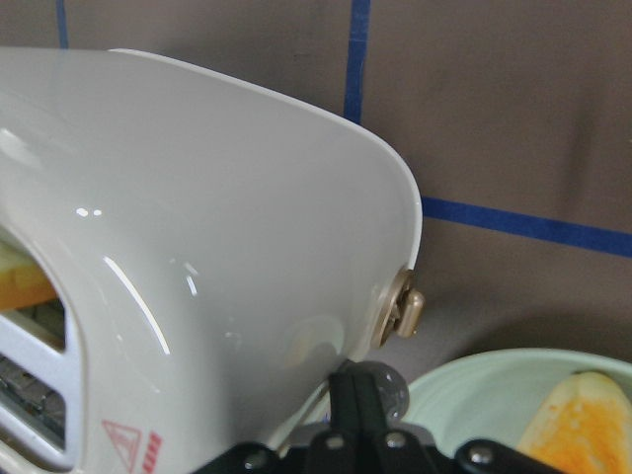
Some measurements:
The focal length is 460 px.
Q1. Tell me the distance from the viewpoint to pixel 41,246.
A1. 10.9 centimetres

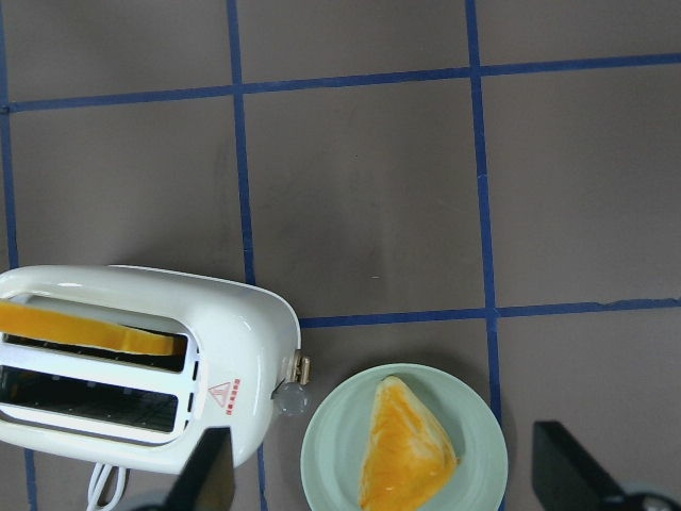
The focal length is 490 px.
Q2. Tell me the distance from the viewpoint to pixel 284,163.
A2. 49.4 centimetres

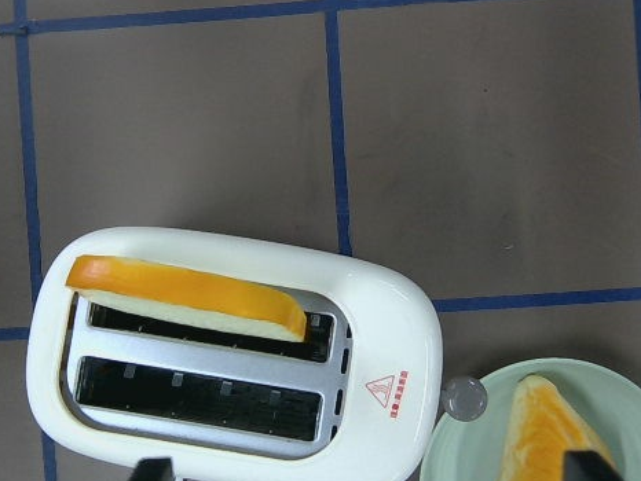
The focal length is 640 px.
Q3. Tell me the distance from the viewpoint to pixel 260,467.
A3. 33.2 centimetres

